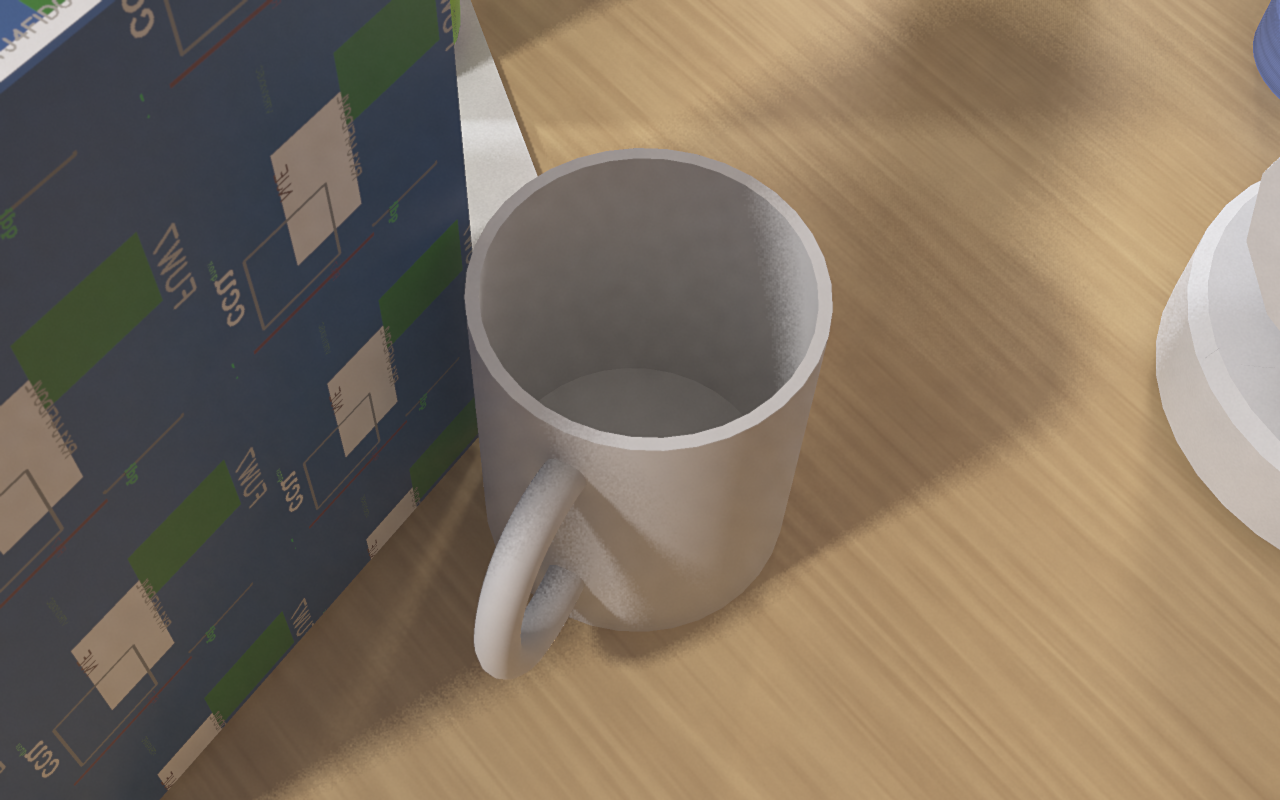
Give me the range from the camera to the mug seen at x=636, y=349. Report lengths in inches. 16.9
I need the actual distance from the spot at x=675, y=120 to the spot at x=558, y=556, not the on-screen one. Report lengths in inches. 6.7
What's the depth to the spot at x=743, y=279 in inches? 15.2
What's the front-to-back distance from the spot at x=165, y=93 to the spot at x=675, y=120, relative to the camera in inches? 9.9
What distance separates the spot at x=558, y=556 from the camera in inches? 14.8
